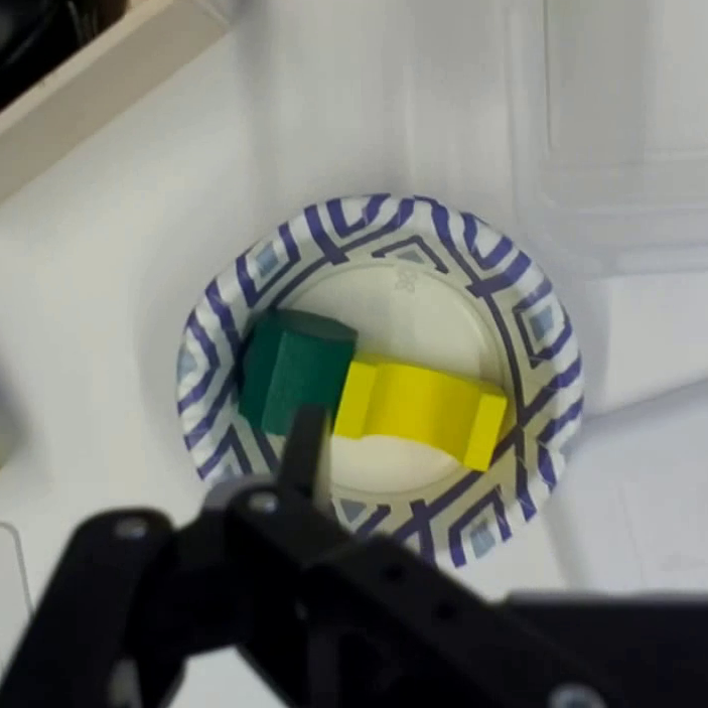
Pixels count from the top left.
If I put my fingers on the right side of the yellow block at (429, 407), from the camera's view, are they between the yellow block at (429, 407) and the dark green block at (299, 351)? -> No
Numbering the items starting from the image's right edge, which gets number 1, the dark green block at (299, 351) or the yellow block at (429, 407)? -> The yellow block
